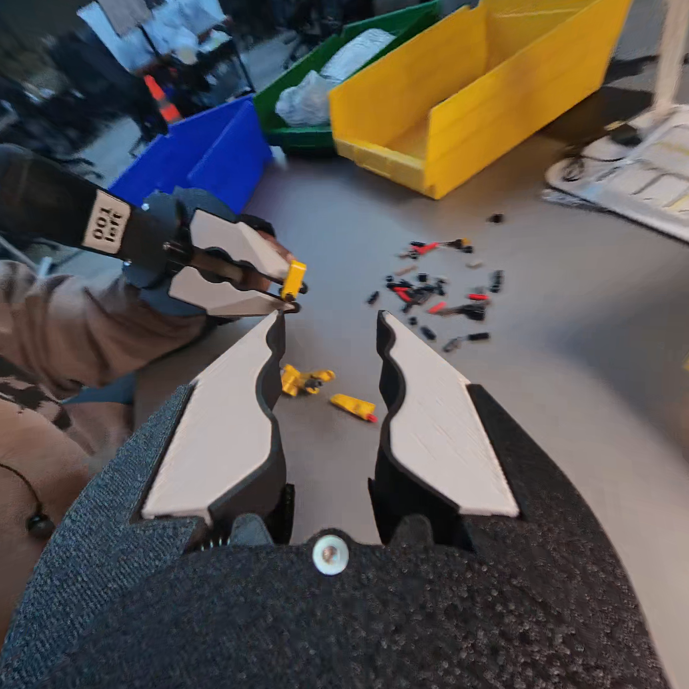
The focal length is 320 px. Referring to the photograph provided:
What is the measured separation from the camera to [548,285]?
11.01 inches

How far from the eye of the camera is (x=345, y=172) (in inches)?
20.28

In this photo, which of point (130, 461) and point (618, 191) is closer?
point (130, 461)

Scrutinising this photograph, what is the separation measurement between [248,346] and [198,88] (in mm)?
2870

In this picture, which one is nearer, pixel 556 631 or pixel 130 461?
pixel 556 631

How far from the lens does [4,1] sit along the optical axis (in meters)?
3.688

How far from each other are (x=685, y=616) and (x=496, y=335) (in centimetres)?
17.7

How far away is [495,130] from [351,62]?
0.338 m

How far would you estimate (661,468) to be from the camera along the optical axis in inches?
7.34

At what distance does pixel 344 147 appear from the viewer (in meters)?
0.465

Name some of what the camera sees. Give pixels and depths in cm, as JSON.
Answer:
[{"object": "table", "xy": [533, 378], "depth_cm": 23.7}]

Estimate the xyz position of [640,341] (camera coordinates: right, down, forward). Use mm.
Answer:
(204, -2, 230)

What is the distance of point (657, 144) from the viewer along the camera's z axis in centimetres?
30.4

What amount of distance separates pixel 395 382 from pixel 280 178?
58.9 cm

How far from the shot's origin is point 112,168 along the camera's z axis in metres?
3.872

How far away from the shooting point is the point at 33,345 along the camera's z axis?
326mm

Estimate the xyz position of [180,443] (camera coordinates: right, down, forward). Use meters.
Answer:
(-0.038, 0.023, 0.073)

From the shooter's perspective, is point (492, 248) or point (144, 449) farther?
point (492, 248)
